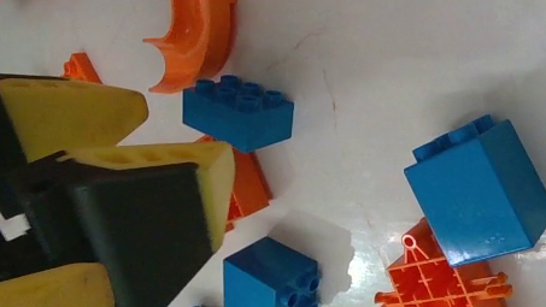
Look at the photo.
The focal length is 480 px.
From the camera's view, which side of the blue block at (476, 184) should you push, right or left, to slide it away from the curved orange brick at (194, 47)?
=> left
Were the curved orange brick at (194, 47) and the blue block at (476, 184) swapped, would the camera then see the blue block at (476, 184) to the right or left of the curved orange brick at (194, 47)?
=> left
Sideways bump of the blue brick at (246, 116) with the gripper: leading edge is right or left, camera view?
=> left
